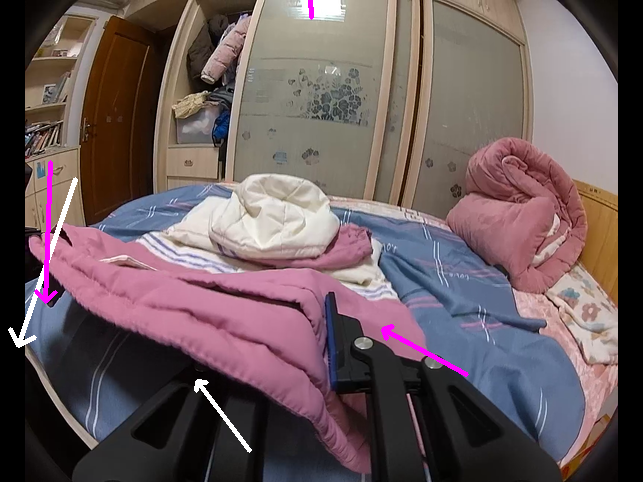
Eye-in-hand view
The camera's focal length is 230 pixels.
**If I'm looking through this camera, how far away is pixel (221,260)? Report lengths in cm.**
40.4

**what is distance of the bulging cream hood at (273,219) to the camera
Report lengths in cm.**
42.1

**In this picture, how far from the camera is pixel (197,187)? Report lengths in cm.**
84.5

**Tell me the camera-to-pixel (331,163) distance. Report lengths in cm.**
114.5

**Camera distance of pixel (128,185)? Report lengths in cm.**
166.0

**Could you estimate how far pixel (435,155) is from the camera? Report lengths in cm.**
106.4

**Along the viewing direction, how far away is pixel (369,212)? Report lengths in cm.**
95.0

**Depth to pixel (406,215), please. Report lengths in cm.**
100.7

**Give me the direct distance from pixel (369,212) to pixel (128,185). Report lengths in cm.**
229.1

